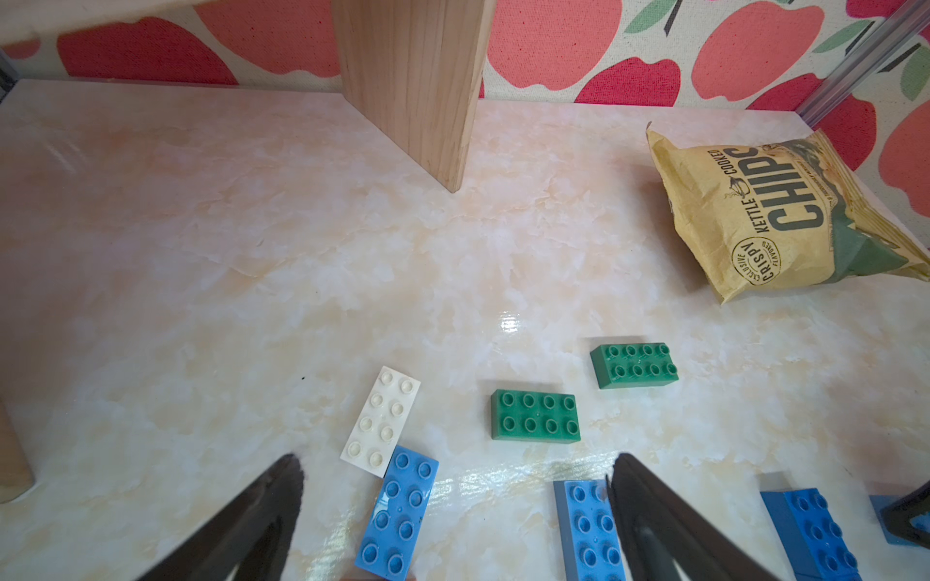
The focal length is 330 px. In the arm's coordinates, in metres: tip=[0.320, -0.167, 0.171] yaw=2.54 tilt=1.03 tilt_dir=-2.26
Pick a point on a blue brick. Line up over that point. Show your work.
Blue brick: at (397, 512)
Going straight down, the gripper lands at: (428, 485)
Gap right in the image ≈ -0.019 m
Gap up in the image ≈ -0.013 m
Image right, in the arm's axes = (cos(yaw), sin(yaw)) = (cos(2.54), sin(2.54)) = (-0.824, 0.566)
Image up, in the arm's axes = (-sin(yaw), cos(yaw)) = (-0.566, -0.824)
Move = gap right × image right + gap up × image up = -0.019 × (-0.824, 0.566) + (-0.013) × (-0.566, -0.824) = (0.023, 0.000) m
Goal = tip + move = (0.320, -0.167) + (0.023, 0.000) = (0.343, -0.167) m
Distance to move = √(0.023² + 0.000²) = 0.023 m
Lined up already (within 0.02 m)? 0.023 ≥ 0.02, so no
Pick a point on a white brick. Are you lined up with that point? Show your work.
White brick: at (380, 420)
Going straight down, the gripper lands at: (428, 485)
Gap right in the image ≈ -0.035 m
Gap up in the image ≈ 0.037 m
Image right, in the arm's axes = (cos(yaw), sin(yaw)) = (cos(2.54), sin(2.54)) = (-0.824, 0.566)
Image up, in the arm's axes = (-sin(yaw), cos(yaw)) = (-0.566, -0.824)
Move = gap right × image right + gap up × image up = -0.035 × (-0.824, 0.566) + 0.037 × (-0.566, -0.824) = (0.008, -0.050) m
Goal = tip + move = (0.320, -0.167) + (0.008, -0.050) = (0.328, -0.217) m
Distance to move = √(0.008² + (-0.050)²) = 0.051 m
Lined up (within 0.02 m)? 0.051 ≥ 0.02, so no
